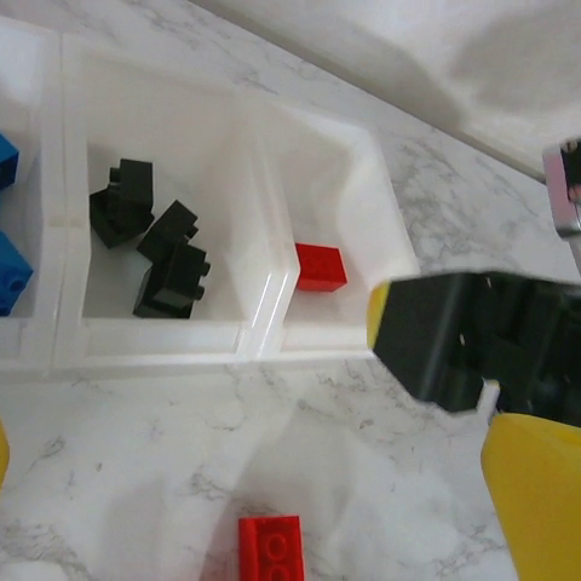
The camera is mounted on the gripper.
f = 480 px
the single red brick horizontal side vs hand ... right
tool tip to the single red brick along axis ... 26.0 cm
